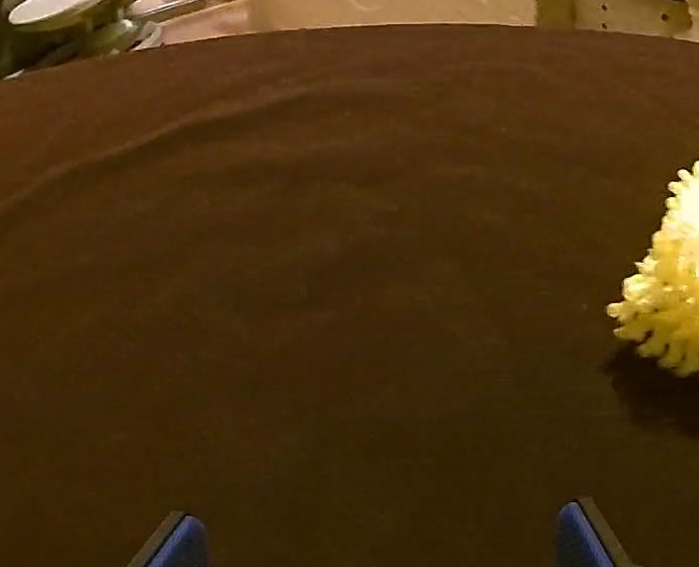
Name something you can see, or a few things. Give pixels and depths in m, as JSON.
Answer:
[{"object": "chair", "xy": [64, 4], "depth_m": 1.781}]

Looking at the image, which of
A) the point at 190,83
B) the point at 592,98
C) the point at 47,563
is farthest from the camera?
the point at 190,83

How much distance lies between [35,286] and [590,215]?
208 mm

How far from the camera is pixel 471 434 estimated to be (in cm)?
15.0

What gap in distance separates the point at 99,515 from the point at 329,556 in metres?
0.062

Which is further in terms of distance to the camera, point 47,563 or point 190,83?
point 190,83

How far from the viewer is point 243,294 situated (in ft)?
0.652

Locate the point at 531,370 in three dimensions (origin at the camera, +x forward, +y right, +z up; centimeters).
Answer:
(16.3, 5.0, -2.3)

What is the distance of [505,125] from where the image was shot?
0.263 metres

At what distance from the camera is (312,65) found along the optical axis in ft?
1.106

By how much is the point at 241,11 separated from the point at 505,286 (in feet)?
8.472

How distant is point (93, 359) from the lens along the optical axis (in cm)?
18.5

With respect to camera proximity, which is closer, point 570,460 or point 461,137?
point 570,460

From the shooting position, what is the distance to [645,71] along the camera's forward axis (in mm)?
300

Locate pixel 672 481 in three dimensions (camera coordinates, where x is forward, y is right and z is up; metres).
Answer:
(0.131, 0.079, -0.047)

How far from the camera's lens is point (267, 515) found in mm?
139

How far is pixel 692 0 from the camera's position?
49.0cm
